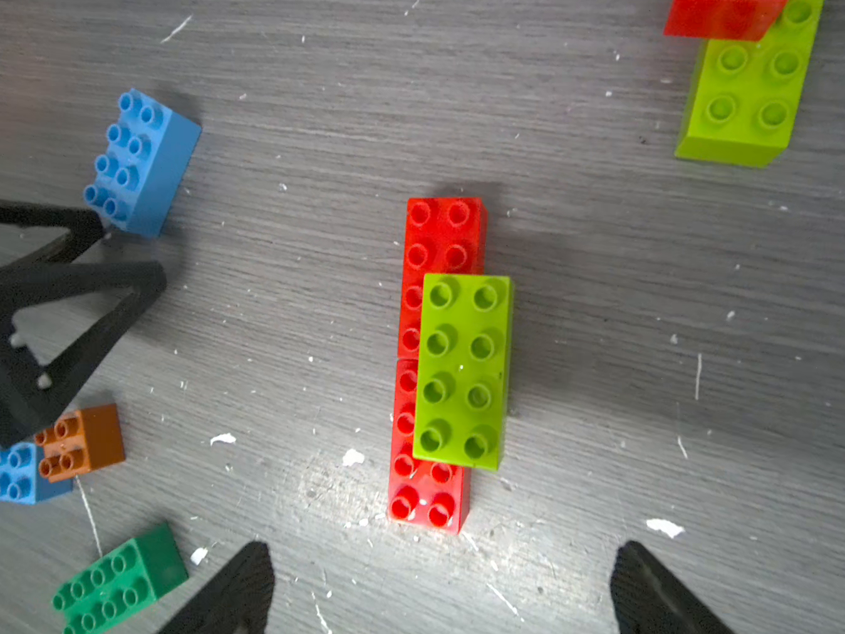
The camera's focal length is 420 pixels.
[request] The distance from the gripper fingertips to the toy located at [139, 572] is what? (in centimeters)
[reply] The gap is 21.0cm.
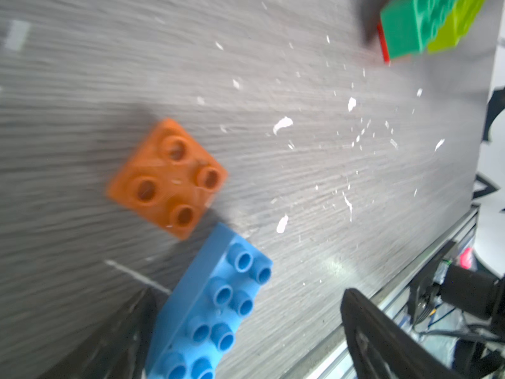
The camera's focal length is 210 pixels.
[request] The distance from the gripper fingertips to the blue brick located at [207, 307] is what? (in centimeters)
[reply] The gap is 1.6cm.
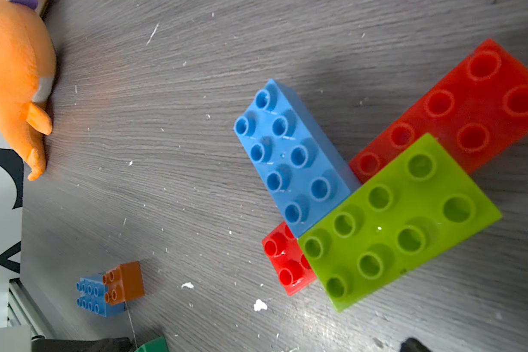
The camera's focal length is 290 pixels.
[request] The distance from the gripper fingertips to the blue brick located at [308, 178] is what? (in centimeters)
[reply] The gap is 6.3cm.
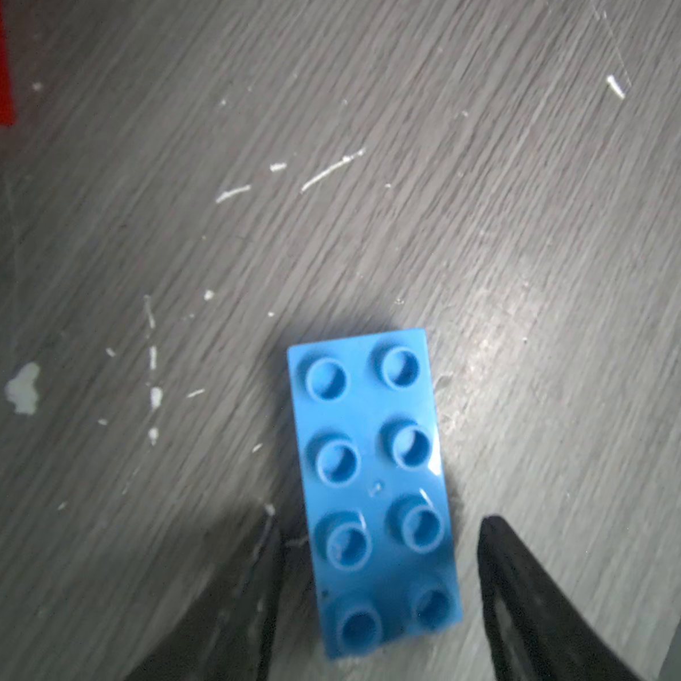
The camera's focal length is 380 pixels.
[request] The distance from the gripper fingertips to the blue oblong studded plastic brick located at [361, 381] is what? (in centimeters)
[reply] The gap is 4.1cm.
